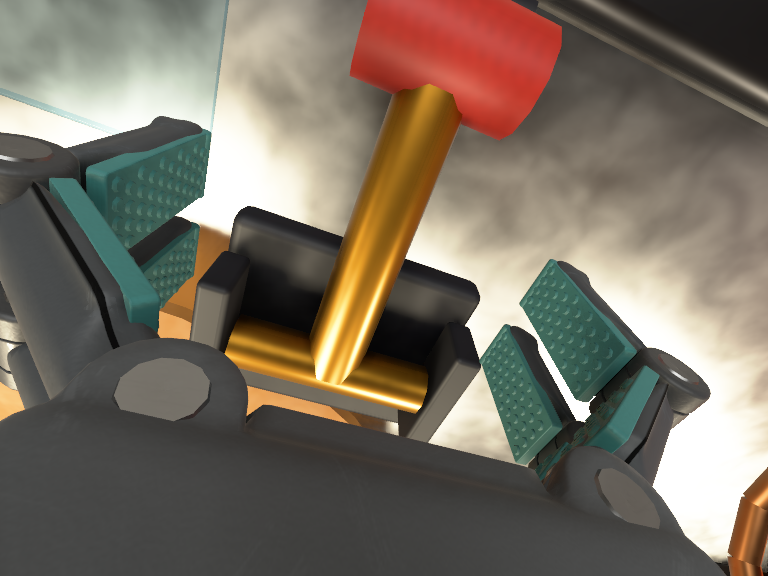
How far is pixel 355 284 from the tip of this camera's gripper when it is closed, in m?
0.04

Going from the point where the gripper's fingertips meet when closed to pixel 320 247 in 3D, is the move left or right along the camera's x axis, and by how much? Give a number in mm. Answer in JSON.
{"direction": "left", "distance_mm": 28}

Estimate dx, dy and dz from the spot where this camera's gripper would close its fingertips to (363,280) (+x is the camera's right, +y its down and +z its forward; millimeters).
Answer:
(-5, 4, 43)

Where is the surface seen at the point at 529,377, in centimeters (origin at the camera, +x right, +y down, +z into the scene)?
(4.7, 2.9, 11.9)

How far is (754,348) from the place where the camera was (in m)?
0.37

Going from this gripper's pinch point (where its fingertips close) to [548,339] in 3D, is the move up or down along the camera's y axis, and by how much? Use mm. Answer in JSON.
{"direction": "down", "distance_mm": 24}

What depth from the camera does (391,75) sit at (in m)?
0.14

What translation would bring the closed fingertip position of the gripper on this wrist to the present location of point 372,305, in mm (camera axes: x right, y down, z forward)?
(-1, 16, 49)

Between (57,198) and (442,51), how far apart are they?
125 mm

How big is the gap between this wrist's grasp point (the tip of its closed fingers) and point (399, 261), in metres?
0.05

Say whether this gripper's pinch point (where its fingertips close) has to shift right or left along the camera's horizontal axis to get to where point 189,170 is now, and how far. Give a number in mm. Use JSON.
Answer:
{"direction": "left", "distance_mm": 46}

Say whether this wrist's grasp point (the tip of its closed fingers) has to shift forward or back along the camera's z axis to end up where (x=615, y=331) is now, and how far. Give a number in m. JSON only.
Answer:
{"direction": "back", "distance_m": 0.034}

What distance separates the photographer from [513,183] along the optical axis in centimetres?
28.3

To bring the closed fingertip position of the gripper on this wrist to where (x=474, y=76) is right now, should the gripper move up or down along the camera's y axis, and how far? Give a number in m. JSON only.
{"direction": "up", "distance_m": 0.070}

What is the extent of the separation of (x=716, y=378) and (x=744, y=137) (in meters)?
0.26

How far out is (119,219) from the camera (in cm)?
7.4

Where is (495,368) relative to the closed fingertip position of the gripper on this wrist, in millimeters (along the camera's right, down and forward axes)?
(47, 38, 10)

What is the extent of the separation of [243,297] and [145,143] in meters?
0.13

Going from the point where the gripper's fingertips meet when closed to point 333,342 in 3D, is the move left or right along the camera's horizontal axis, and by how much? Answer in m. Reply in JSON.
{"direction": "left", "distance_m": 0.020}

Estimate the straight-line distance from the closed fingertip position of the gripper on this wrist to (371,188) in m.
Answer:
0.05
